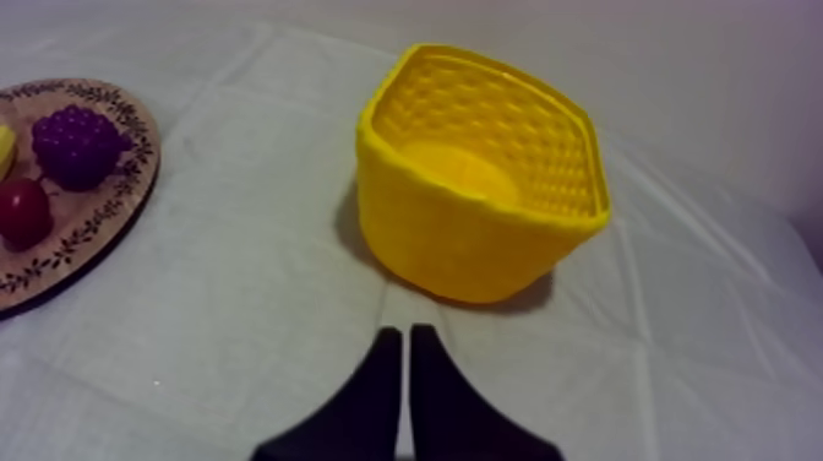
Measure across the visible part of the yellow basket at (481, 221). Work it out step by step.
True size: about 15.8 cm
Opposite edges: (358, 123), (586, 237)
Size in the image = sqrt((586 - 358)^2 + (237 - 123)^2) = 255 px
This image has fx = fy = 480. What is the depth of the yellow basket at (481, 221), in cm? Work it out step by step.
Depth = focal length * true size / size in the image = 480 * 15.8 / 255 = 29.7 cm
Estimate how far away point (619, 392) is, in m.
0.330
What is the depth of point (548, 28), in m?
0.575
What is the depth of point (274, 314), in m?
0.295
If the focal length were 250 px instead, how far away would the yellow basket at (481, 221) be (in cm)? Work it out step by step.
Depth = focal length * true size / size in the image = 250 * 15.8 / 255 = 15.5 cm
